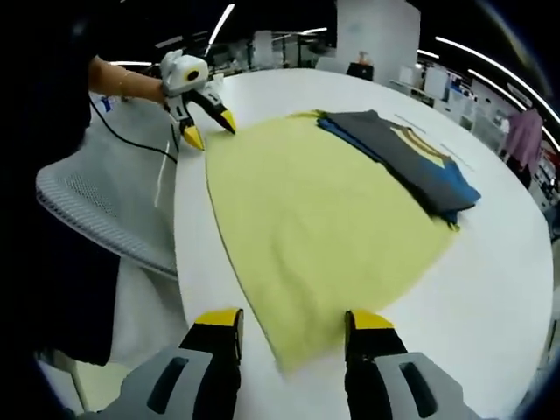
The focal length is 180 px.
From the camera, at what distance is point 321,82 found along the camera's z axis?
0.692 meters

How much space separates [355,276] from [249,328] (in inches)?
3.46

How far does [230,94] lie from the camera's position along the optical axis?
57.0 cm

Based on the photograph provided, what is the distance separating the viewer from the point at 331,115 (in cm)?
32.4

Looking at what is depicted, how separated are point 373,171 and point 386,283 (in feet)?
0.491

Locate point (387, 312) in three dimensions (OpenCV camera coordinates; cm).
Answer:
(7.3, 6.5, 11.5)

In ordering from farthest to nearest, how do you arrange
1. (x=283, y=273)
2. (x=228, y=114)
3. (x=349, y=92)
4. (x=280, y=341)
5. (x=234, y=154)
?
(x=349, y=92) > (x=228, y=114) > (x=234, y=154) > (x=283, y=273) > (x=280, y=341)

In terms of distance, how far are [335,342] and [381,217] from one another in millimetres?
125

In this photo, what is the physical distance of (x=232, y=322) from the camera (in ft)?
0.286

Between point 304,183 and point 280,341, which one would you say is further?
point 304,183

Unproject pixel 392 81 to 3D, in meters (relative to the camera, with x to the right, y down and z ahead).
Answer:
(1.508, -2.128, 1.811)

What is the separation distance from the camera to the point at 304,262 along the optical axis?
14.5 centimetres

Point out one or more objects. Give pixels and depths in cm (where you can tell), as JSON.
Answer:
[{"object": "garment", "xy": [402, 153], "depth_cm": 24.8}, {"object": "template", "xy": [315, 210], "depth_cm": 17.8}, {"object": "white mesh chair", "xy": [96, 210]}]

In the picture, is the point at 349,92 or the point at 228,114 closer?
the point at 228,114

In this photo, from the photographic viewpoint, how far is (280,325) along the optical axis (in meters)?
0.115

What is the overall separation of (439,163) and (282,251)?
328mm

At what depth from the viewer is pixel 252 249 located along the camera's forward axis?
0.503ft

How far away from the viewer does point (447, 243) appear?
147mm
